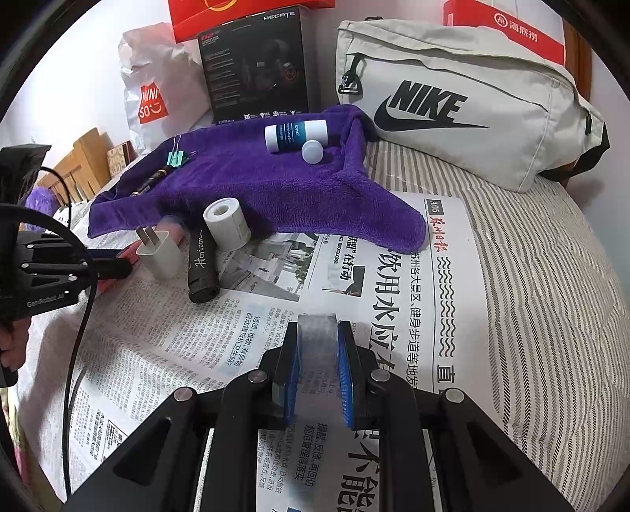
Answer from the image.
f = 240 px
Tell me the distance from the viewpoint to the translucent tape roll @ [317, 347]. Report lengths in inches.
4.6 in
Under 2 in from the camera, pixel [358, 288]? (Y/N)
N
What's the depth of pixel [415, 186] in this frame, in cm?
21.8 cm
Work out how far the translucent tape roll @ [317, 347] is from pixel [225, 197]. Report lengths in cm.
13.0 cm
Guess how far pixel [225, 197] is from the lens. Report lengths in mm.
171 mm
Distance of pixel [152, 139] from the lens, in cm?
38.1 cm
